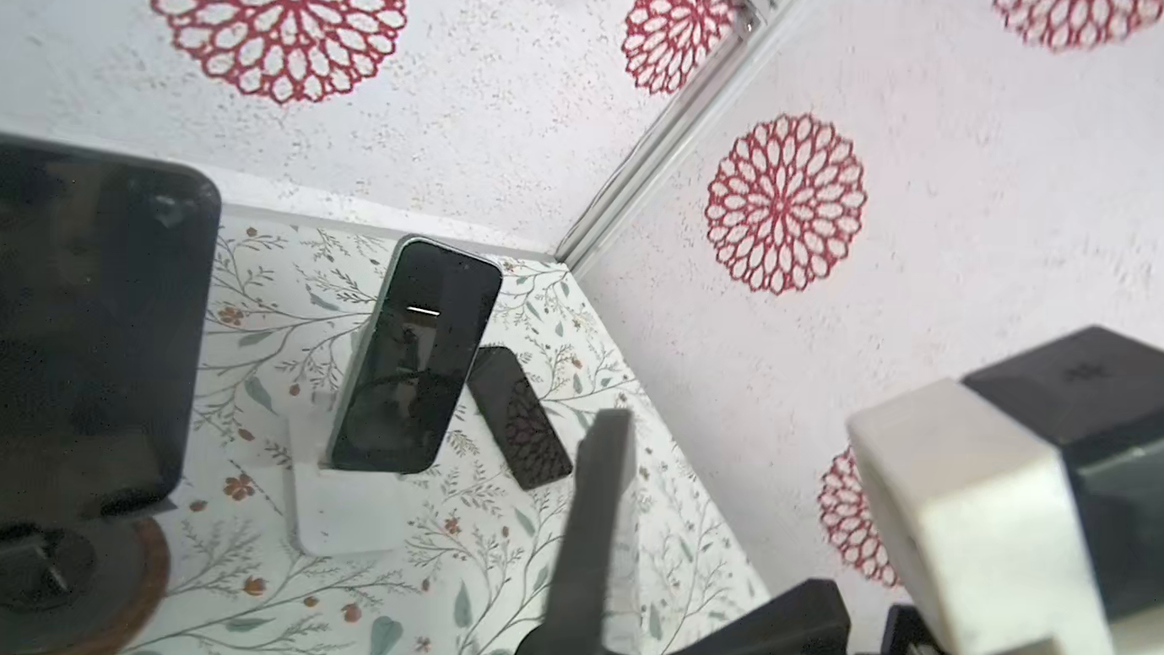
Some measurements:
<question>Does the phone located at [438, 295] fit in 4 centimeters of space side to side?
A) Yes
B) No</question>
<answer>B) No</answer>
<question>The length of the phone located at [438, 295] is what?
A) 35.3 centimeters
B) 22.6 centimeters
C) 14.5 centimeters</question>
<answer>C) 14.5 centimeters</answer>
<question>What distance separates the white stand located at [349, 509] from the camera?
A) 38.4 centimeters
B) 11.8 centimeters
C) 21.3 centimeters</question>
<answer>A) 38.4 centimeters</answer>
